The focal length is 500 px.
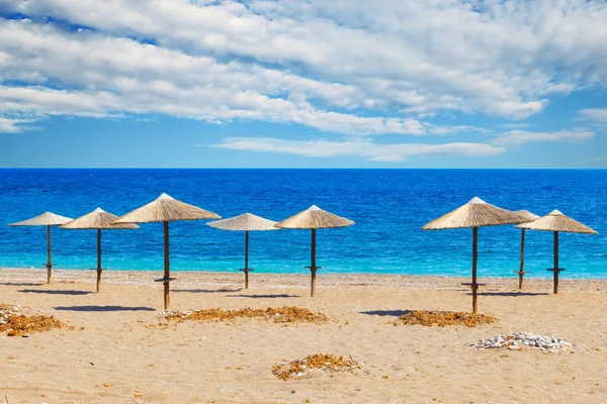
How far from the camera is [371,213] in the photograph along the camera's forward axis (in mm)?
56094

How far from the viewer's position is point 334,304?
15398 millimetres

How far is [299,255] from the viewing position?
30.5 metres

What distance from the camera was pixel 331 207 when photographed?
68.8 metres

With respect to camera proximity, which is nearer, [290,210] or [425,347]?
[425,347]

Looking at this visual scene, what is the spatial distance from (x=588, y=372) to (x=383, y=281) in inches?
552

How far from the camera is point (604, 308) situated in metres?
14.5

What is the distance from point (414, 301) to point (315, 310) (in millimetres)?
3596

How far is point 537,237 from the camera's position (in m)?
36.3

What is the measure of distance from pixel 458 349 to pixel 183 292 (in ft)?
35.9

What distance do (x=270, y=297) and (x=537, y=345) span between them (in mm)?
9221

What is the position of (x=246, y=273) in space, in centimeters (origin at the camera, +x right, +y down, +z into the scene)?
(-213, 266, 1864)

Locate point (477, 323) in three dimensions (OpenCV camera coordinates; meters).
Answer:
(4.23, 2.97, 12.19)

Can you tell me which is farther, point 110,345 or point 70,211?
point 70,211

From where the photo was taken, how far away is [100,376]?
777 centimetres

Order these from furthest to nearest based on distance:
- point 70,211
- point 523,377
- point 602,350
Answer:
point 70,211
point 602,350
point 523,377

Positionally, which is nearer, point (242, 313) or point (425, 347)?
point (425, 347)

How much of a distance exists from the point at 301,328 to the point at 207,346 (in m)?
2.56

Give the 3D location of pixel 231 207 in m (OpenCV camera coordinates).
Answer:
(-10.02, 0.77, 69.31)

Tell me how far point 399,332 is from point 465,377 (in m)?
3.45

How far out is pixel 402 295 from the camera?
1711 cm

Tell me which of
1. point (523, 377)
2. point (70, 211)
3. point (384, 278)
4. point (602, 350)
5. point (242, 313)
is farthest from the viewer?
point (70, 211)

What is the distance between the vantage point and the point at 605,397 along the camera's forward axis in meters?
7.14
